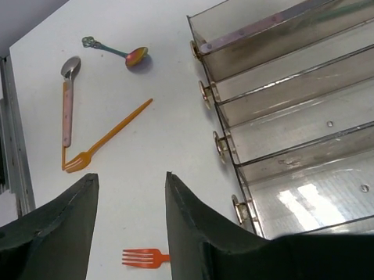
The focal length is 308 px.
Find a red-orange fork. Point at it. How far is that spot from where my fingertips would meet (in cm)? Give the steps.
Where the fingertips would meet: at (131, 181), depth ~ 14.9 cm
Red-orange fork: at (144, 256), depth ~ 37.3 cm
Ahead = object depth - fingertip depth = 37.3 - 14.9 = 22.4 cm
Right of the fingertips ~ 0.6 cm
Down from the fingertips ~ 11.8 cm
Total distance = sqrt(ahead**2 + right**2 + down**2) = sqrt(22.4**2 + 0.6**2 + 11.8**2) = 25.3 cm
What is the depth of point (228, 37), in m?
0.39
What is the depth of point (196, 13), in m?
0.52
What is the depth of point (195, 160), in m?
0.40
